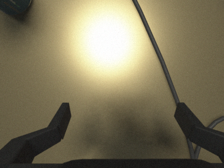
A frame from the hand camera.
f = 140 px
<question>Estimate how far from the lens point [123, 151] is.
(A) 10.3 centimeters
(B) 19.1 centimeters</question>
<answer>(B) 19.1 centimeters</answer>
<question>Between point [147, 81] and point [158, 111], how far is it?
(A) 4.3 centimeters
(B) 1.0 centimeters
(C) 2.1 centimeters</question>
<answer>(A) 4.3 centimeters</answer>
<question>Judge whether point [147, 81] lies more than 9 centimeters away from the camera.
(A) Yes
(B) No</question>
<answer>(A) Yes</answer>
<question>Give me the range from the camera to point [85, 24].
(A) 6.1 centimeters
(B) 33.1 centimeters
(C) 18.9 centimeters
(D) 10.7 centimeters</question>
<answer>(C) 18.9 centimeters</answer>
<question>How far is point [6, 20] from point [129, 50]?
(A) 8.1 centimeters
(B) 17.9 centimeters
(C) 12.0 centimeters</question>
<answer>(B) 17.9 centimeters</answer>
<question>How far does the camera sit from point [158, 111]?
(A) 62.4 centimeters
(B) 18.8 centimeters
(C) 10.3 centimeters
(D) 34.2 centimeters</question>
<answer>(B) 18.8 centimeters</answer>
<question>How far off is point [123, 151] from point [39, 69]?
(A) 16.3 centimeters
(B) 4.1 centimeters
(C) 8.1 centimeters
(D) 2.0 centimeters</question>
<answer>(A) 16.3 centimeters</answer>
